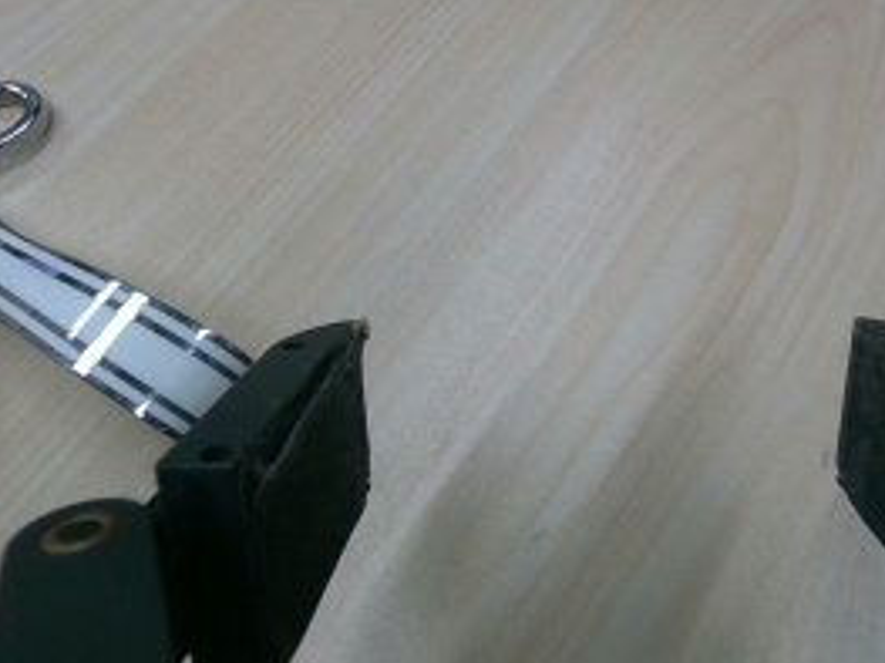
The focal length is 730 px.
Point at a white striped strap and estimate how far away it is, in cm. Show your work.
Location: (129, 344)
Edge pixels: (69, 367), (119, 284)
Apparent span = sqrt((119 - 69)^2 + (367 - 284)^2) = 97 px
Actual span ≈ 1.6 cm
Distance from the camera = focal length * actual span / apparent span = 730 * 1.6 / 97 = 12.0 cm
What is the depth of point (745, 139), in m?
0.160
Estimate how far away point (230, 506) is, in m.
0.064
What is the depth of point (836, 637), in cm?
11.7
